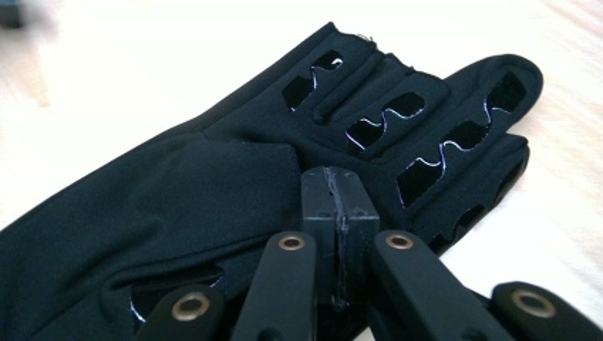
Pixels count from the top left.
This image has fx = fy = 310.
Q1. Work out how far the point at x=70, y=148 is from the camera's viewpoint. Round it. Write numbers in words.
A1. Twelve centimetres.

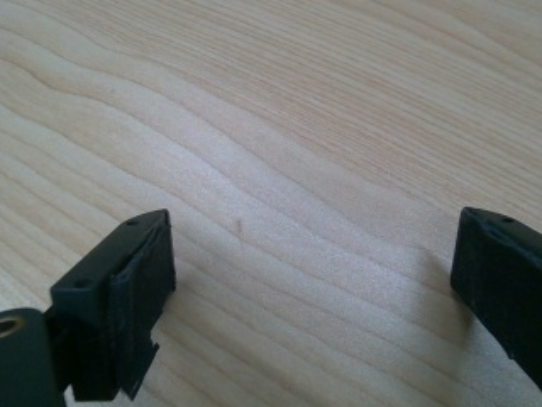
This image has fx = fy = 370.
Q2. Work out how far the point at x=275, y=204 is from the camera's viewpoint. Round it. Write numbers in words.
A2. Twelve centimetres.

